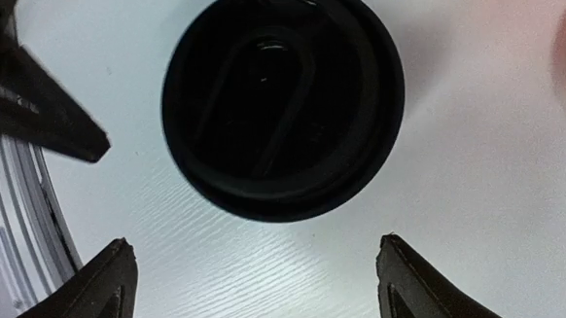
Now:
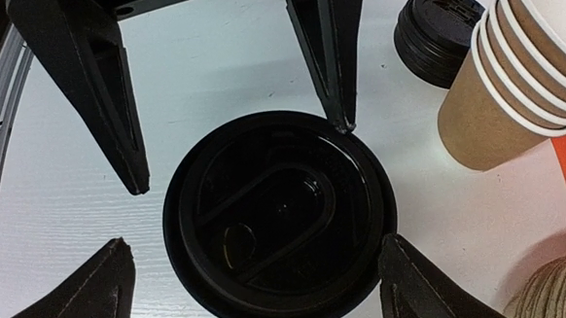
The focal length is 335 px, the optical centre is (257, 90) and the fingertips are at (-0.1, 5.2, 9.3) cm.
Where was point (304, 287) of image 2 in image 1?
[321, 151]
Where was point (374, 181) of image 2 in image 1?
[339, 7]
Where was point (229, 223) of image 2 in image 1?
[219, 128]
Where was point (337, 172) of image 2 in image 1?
[296, 17]
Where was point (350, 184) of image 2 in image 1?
[314, 21]
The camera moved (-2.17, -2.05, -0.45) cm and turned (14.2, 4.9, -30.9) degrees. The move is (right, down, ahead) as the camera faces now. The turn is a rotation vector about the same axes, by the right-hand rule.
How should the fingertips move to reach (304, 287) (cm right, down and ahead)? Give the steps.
In image 1: (321, 151)
Lens distortion: too large to triangulate
Estimated depth ≈ 9.6 cm
Right of the camera ≈ 1.5 cm
Down from the camera ≈ 6.4 cm
From the fingertips = (right, down, depth) - fingertips = (1.5, 6.4, 9.6) - (-0.1, 5.2, 9.3) = (1.6, 1.2, 0.3) cm
Between the fingers? maybe
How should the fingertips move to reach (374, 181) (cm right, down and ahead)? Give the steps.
In image 1: (339, 7)
Lens distortion: too large to triangulate
Estimated depth ≈ 11.6 cm
Right of the camera ≈ 4.4 cm
Down from the camera ≈ 3.4 cm
From the fingertips = (right, down, depth) - fingertips = (4.4, 3.4, 11.6) - (-0.1, 5.2, 9.3) = (4.5, -1.8, 2.3) cm
Between the fingers? no
